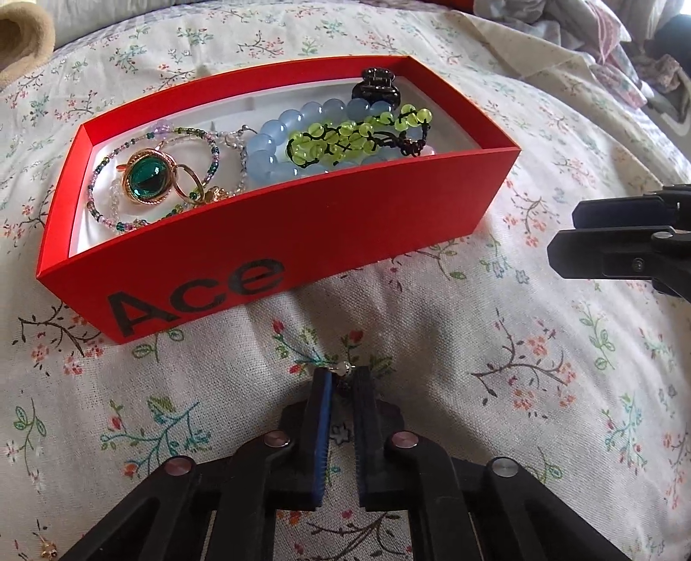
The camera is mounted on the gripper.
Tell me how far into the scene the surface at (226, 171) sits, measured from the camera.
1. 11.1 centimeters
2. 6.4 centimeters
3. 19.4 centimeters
1
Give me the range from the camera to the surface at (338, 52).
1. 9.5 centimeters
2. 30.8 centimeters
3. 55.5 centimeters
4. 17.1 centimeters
2
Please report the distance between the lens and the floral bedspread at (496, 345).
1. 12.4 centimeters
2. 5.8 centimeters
1
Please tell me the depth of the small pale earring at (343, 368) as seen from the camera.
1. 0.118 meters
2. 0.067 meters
1
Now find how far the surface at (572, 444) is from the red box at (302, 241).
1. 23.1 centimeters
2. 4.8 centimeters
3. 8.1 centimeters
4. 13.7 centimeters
4
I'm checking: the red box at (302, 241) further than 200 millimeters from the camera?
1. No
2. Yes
1
